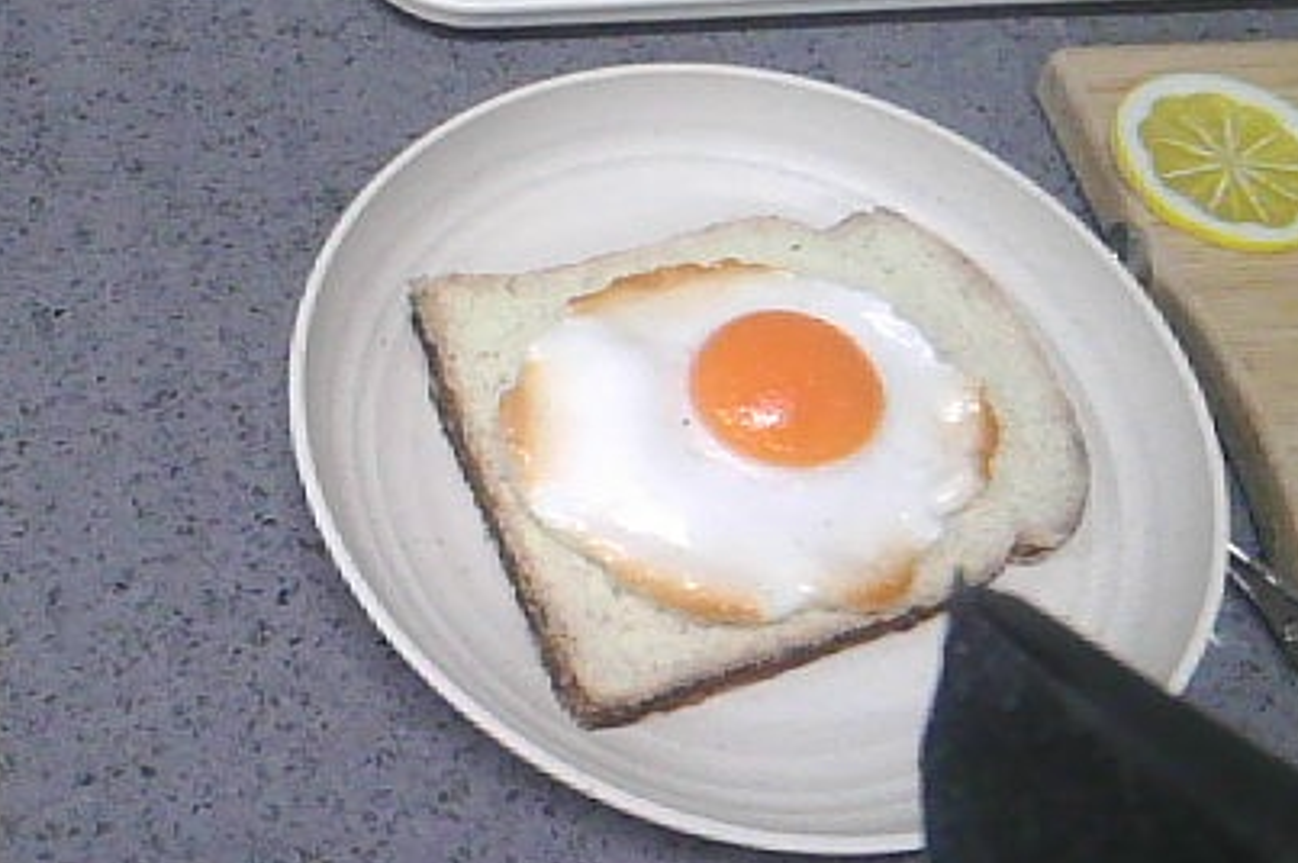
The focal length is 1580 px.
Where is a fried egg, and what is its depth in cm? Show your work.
Position in the image: (739, 433)
Edge pixels: (566, 307), (918, 558)
Span in the image = sqrt((918 - 566)^2 + (558 - 307)^2) = 432 px
Actual span: about 9.0 cm
Distance from the camera = focal length * actual span / span in the image = 1580 * 9.0 / 432 = 32.9 cm
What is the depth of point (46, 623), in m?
0.32
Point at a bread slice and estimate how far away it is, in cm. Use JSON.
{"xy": [623, 658], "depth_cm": 30.8}
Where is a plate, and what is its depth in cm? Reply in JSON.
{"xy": [587, 162], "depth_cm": 39.5}
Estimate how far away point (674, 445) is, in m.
0.33
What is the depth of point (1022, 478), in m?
0.34
